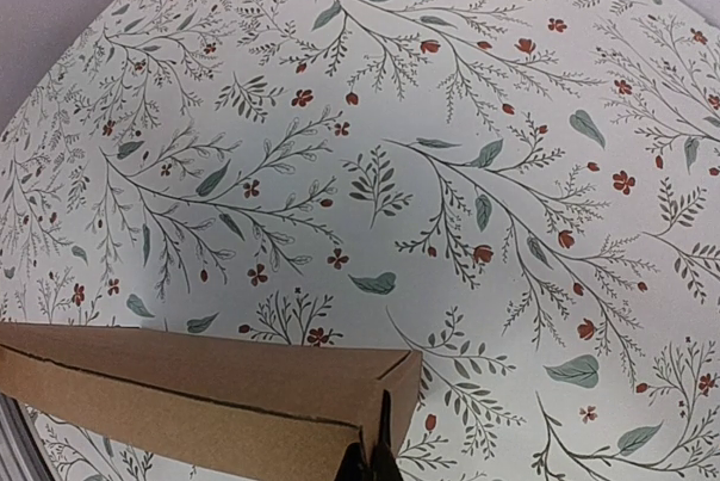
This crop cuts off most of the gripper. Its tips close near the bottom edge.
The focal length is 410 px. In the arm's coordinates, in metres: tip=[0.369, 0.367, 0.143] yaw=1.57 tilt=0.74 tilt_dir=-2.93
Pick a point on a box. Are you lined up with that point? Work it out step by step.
Box: at (264, 412)
Spot straight below the gripper: (413, 407)
Offset right in the picture ≈ -0.023 m
Offset up in the picture ≈ 0.013 m
Picture right, in the arm's axes = (cos(yaw), sin(yaw)) = (cos(1.57), sin(1.57)) = (0.001, 1.000)
Picture up, in the arm's axes = (-sin(yaw), cos(yaw)) = (-1.000, 0.001)
Move = offset right × picture right + offset up × picture up = -0.023 × (0.001, 1.000) + 0.013 × (-1.000, 0.001) = (-0.013, -0.023) m
Goal = tip + move = (0.369, 0.367) + (-0.013, -0.023) = (0.356, 0.344) m
Distance to move = √((-0.013)² + (-0.023)²) = 0.026 m
Lined up (within 0.02 m)? 0.026 ≥ 0.02, so no
